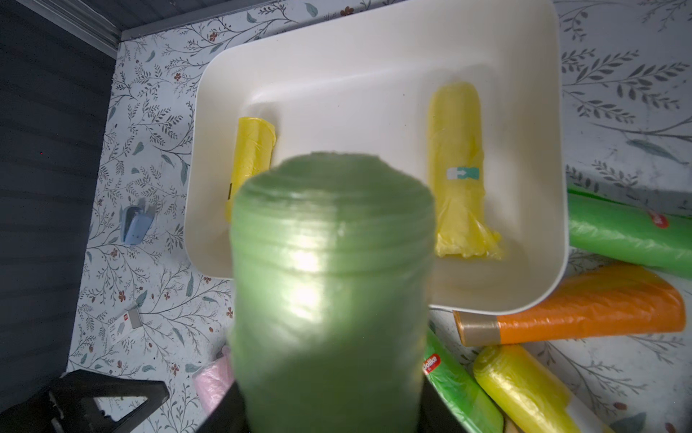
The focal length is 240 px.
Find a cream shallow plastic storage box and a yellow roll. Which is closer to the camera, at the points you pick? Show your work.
Cream shallow plastic storage box: at (342, 80), depth ≈ 31.6 cm
Yellow roll: at (455, 141), depth ≈ 22.2 cm
Compare the depths: 22.2 < 31.6
Closer: yellow roll
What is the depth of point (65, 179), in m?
0.48
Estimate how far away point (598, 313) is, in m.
0.18
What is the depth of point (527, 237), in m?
0.22
